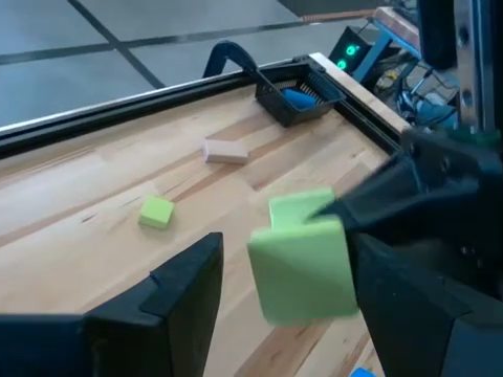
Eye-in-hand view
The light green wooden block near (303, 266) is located 6 millimeters from the end effector's fingertips.
